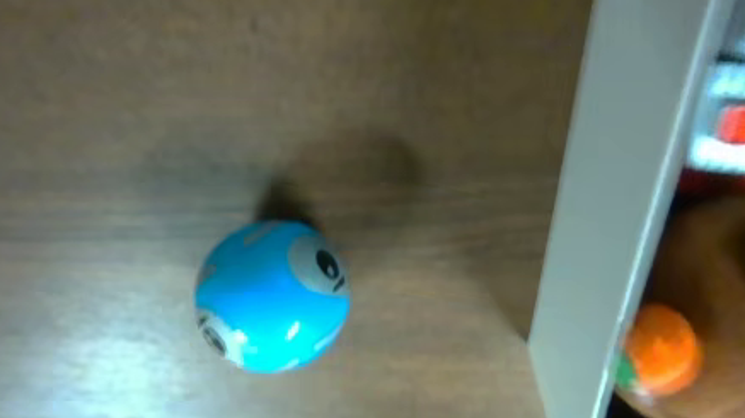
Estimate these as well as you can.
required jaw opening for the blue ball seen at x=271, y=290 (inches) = 2.2
